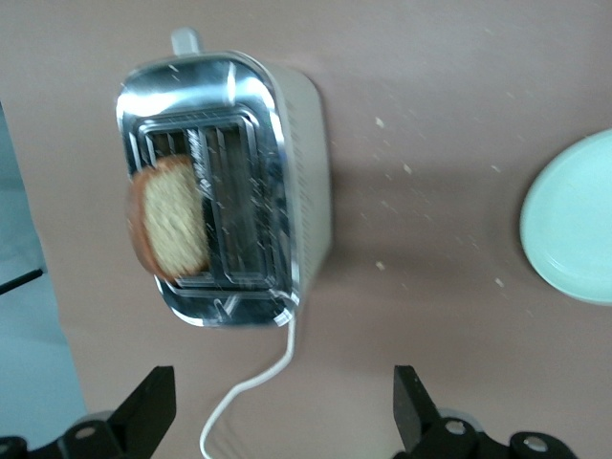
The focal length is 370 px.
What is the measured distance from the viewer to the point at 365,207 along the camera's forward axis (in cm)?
47.8

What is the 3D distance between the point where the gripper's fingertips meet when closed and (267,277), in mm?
176

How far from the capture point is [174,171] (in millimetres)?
323

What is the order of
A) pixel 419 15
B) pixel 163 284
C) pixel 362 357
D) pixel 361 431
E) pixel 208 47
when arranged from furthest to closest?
pixel 361 431, pixel 362 357, pixel 208 47, pixel 419 15, pixel 163 284

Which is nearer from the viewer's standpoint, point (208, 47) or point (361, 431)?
point (208, 47)

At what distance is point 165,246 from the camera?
0.316 meters

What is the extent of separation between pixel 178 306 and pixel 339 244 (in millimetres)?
226

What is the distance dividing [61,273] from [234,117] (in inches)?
21.13

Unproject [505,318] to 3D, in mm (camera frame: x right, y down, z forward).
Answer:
(258, 112, 483)

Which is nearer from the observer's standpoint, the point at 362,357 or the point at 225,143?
the point at 225,143

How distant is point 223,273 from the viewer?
0.345 metres

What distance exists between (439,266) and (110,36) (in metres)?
0.525

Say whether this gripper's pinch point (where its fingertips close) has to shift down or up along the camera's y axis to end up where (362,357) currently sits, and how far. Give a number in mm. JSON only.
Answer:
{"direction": "down", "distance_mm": 122}

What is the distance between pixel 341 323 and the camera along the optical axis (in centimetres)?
54.2

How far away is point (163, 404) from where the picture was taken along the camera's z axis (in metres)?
0.138

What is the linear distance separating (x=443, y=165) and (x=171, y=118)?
0.999ft

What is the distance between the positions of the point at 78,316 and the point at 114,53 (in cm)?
45.8

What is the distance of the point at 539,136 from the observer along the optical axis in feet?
1.331

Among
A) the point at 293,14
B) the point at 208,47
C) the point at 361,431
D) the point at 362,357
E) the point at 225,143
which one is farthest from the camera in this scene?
the point at 361,431

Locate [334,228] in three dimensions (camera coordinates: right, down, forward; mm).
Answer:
(34, -8, 496)

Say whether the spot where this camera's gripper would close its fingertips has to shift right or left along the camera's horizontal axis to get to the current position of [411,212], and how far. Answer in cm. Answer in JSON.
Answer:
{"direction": "right", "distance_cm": 13.9}

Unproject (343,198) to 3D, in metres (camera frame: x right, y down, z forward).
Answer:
(0.045, -0.046, 0.480)

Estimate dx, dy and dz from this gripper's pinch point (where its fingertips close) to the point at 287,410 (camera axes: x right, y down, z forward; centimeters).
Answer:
(-2.6, 23.7, 46.0)

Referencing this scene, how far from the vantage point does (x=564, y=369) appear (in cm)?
48.7

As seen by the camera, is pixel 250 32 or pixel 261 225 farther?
pixel 250 32

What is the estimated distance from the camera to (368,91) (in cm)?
43.2

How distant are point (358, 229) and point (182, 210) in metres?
0.239
